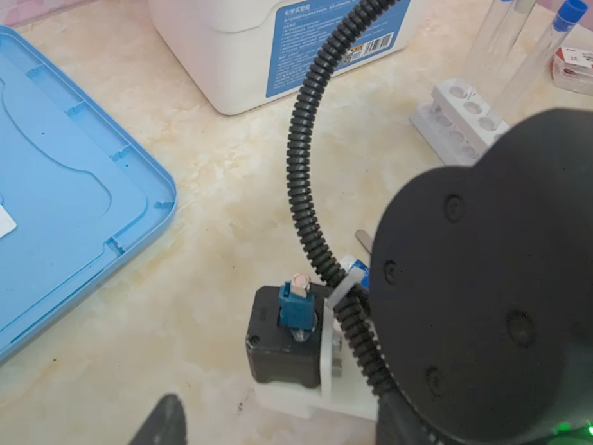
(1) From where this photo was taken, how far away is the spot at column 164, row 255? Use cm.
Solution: 34.5cm
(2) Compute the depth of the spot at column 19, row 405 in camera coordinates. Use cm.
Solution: 27.9cm
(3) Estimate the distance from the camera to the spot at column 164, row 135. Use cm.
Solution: 41.1cm
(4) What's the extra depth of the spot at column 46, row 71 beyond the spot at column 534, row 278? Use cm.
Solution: 34.4cm
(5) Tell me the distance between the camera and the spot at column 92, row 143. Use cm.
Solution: 38.6cm
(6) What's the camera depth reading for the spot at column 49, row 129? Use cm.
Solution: 38.7cm
